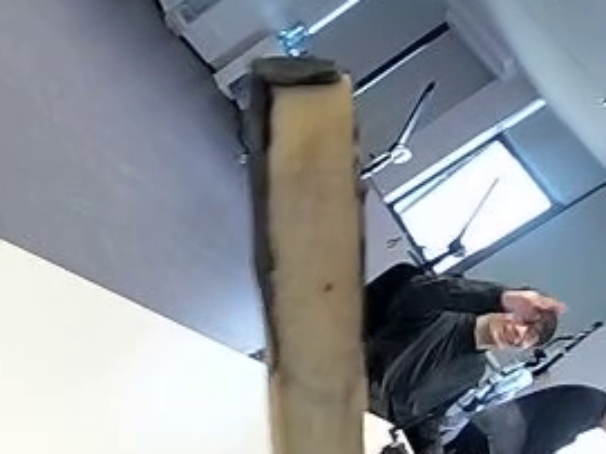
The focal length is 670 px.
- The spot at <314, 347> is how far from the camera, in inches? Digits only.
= 2.8
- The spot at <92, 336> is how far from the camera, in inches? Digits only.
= 22.4
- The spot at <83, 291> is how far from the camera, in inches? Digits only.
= 23.6
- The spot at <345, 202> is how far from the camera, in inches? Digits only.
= 2.8
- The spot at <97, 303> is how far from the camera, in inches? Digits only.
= 23.9
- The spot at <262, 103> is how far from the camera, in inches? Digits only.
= 2.5
